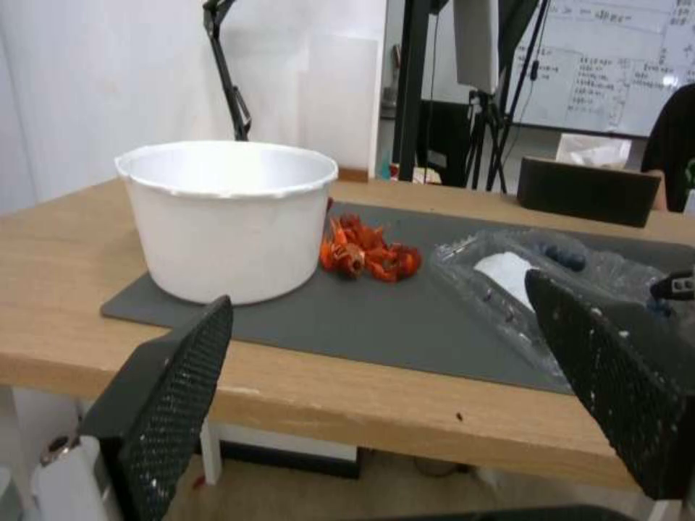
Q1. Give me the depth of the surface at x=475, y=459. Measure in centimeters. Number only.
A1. 23.9

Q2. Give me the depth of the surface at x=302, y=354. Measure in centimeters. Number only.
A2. 29.0

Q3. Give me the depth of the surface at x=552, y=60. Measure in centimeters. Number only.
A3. 210.5

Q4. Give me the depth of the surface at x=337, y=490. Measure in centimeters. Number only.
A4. 110.2

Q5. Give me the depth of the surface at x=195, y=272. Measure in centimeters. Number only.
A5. 31.6

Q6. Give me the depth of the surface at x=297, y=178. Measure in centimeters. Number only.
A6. 46.3

